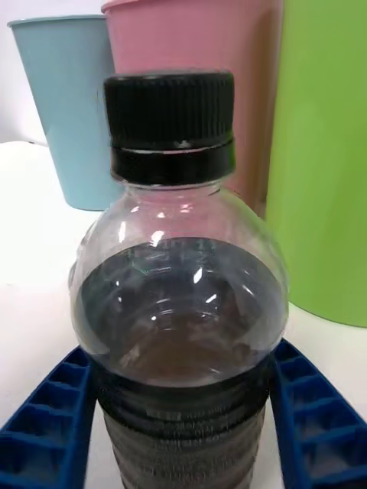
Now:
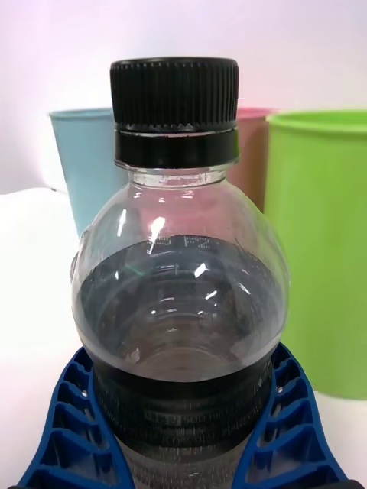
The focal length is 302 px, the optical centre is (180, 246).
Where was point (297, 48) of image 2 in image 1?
out of view
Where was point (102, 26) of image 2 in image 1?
out of view
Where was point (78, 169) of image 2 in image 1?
[52, 94]
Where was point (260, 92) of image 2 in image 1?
out of view
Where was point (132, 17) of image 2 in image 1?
out of view
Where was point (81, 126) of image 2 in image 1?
[50, 34]
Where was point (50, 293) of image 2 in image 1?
[30, 242]
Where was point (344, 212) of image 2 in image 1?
out of view
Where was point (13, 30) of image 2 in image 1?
out of view
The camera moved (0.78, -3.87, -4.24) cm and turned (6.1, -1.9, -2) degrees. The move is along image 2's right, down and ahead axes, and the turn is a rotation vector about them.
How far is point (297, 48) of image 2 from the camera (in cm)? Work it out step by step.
Match in image 1: out of view, so can't triangulate
Depth by eye ≈ 32.9 cm
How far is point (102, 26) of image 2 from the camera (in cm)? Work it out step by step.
Match in image 1: out of view, so can't triangulate
Depth by eye ≈ 50.2 cm
